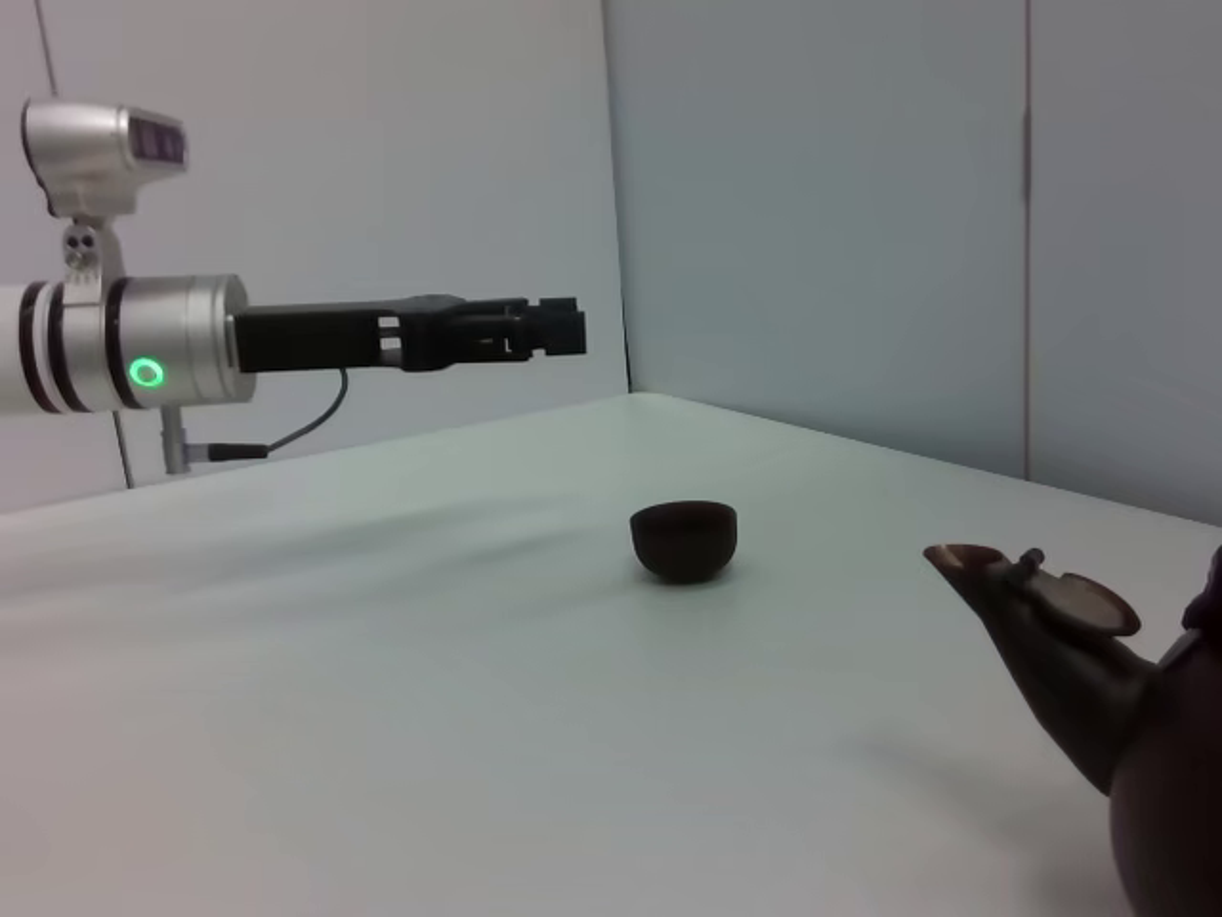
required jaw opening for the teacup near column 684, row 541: 4.8 cm
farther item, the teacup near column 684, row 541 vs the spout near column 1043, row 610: the teacup
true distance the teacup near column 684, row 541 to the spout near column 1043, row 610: 26.2 cm
